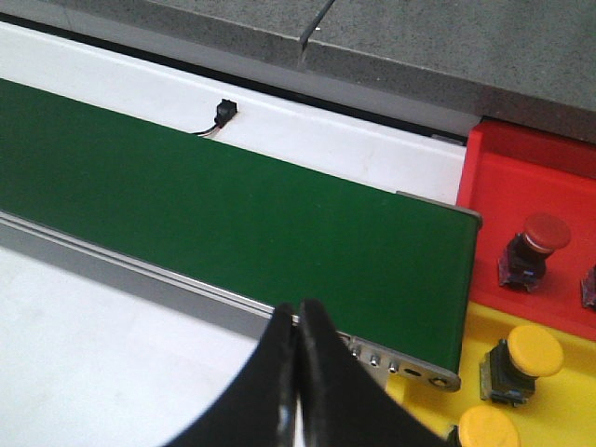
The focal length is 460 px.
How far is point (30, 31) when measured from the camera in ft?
2.27

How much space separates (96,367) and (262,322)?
14.1 centimetres

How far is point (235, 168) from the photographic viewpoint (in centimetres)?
43.9

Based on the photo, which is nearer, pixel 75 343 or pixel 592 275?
pixel 75 343

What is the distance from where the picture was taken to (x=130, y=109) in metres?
0.59

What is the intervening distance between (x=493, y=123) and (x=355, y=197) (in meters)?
0.22

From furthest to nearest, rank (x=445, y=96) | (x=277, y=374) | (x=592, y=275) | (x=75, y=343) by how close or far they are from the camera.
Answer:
(x=445, y=96) → (x=592, y=275) → (x=75, y=343) → (x=277, y=374)

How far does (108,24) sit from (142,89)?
11.3 centimetres

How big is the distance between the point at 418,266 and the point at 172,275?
199 mm

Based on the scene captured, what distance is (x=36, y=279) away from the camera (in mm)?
435

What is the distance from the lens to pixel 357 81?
548mm

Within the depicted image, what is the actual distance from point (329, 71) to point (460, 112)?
0.16 metres

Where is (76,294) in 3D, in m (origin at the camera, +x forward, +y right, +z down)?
(0.426, -0.201, 0.076)

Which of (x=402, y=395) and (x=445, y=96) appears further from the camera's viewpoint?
(x=445, y=96)

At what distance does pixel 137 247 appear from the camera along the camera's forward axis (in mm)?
379

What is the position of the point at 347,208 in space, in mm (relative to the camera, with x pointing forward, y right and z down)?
(413, 48, -4)

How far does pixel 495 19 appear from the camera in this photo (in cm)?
58.3

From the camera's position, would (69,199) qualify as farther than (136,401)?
Yes

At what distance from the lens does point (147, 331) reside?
0.41 meters

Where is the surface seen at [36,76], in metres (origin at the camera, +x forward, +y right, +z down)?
(0.624, -0.348, -0.183)

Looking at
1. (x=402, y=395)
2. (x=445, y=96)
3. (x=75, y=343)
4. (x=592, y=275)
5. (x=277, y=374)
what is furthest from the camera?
(x=445, y=96)

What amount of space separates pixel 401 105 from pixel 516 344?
12.77 inches

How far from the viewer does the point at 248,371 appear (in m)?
0.08
